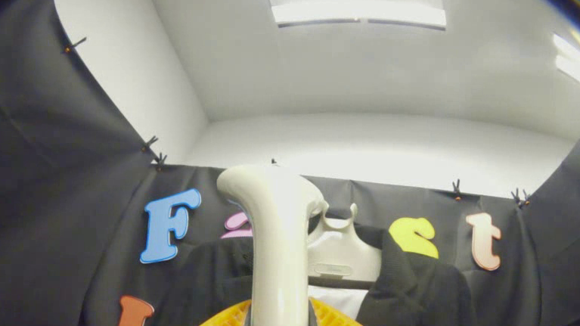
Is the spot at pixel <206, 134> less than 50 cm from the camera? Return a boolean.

False

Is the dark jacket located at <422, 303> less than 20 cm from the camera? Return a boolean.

True

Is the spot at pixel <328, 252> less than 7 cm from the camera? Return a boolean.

False

